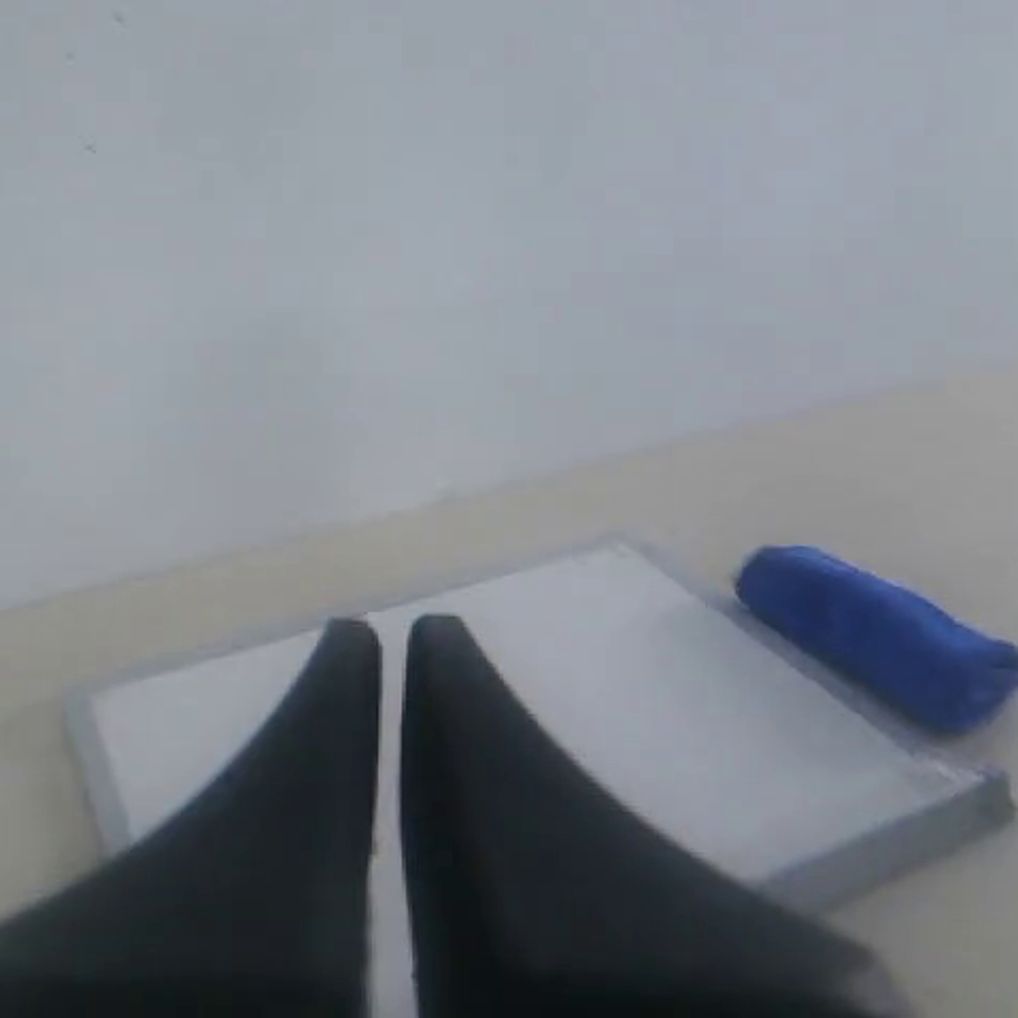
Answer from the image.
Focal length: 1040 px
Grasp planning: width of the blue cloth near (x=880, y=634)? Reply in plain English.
The real-world width of the blue cloth near (x=880, y=634) is close to 6.1 centimeters.
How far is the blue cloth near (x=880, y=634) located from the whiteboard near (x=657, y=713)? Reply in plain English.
The 3D distance between the blue cloth near (x=880, y=634) and the whiteboard near (x=657, y=713) comes to 13.3 centimeters.
